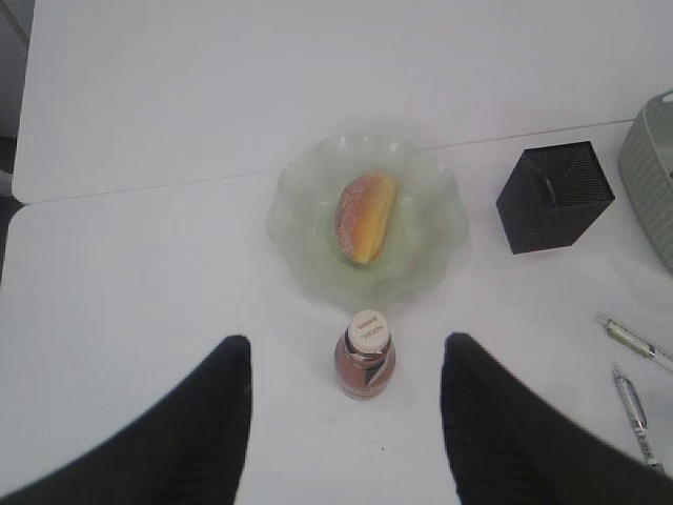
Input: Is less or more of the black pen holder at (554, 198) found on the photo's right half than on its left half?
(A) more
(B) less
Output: (A) more
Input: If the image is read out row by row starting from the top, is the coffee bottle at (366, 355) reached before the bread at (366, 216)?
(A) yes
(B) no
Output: (B) no
